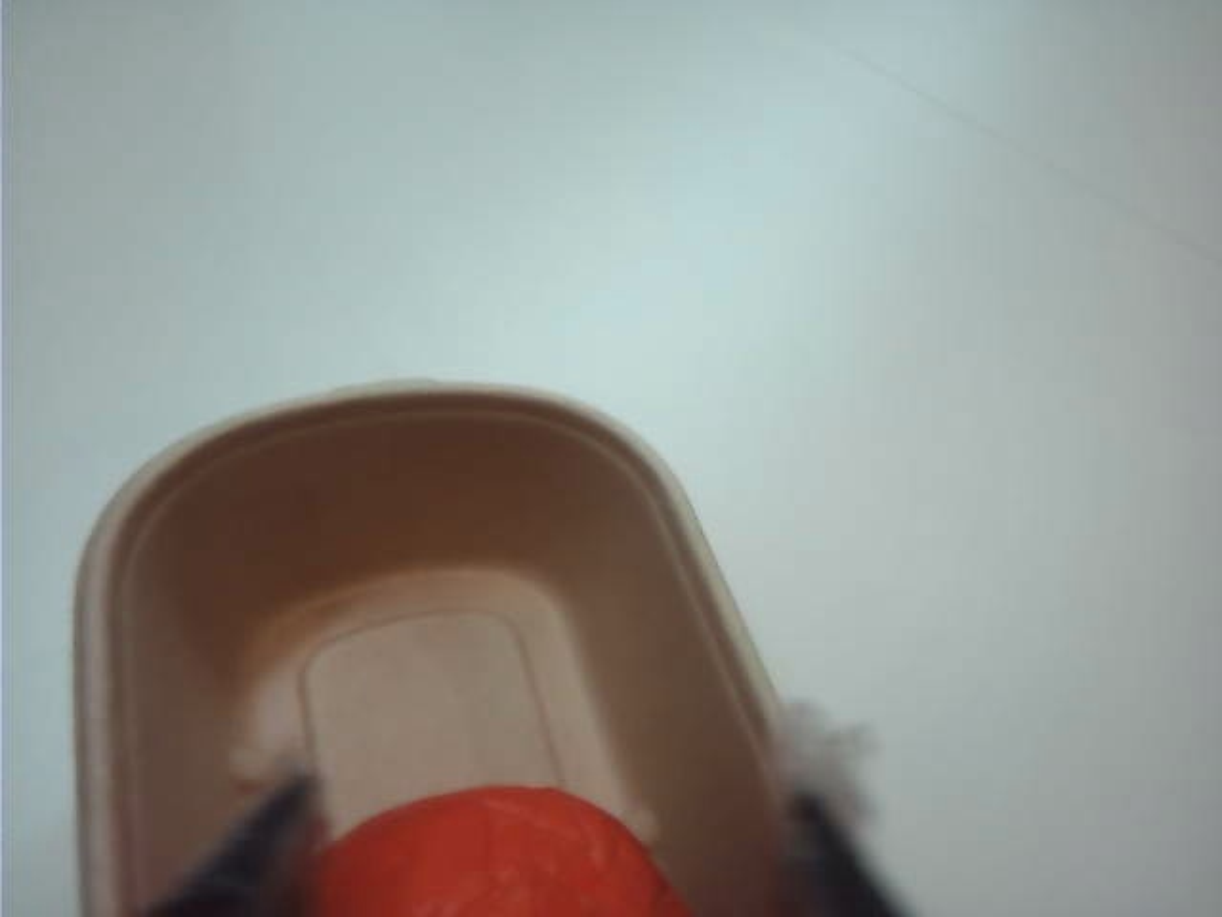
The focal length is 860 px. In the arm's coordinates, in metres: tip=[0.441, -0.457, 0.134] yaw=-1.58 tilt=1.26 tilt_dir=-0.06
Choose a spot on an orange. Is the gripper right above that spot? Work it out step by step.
Orange: at (487, 862)
Where the gripper would land: (524, 879)
Error right in the image ≈ -0.005 m
Error up in the image ≈ 0.001 m
Image right, in the arm's axes = (cos(yaw), sin(yaw)) = (cos(-1.58), sin(-1.58)) = (-0.009, -1.000)
Image up, in the arm's axes = (-sin(yaw), cos(yaw)) = (1.000, -0.009)
Move = error right × image right + error up × image up = -0.005 × (-0.009, -1.000) + 0.001 × (1.000, -0.009) = (0.001, 0.005) m
Goal = tip + move = (0.441, -0.457) + (0.001, 0.005) = (0.442, -0.452) m
Length of the move = √(0.001² + 0.005²) = 0.005 m
Lined up (within 0.02 m)? 0.005 < 0.02, so yes
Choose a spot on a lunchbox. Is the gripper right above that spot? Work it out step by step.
Lunchbox: at (403, 405)
Where the gripper would land: (524, 879)
Error right in the image ≈ -0.035 m
Error up in the image ≈ 0.100 m
Image right, in the arm's axes = (cos(yaw), sin(yaw)) = (cos(-1.58), sin(-1.58)) = (-0.009, -1.000)
Image up, in the arm's axes = (-sin(yaw), cos(yaw)) = (1.000, -0.009)
Move = error right × image right + error up × image up = -0.035 × (-0.009, -1.000) + 0.100 × (1.000, -0.009) = (0.100, 0.034) m
Goal = tip + move = (0.441, -0.457) + (0.100, 0.034) = (0.541, -0.423) m
Length of the move = √(0.100² + 0.034²) = 0.106 m
Lined up (within 0.02 m)? 0.106 ≥ 0.02, so no
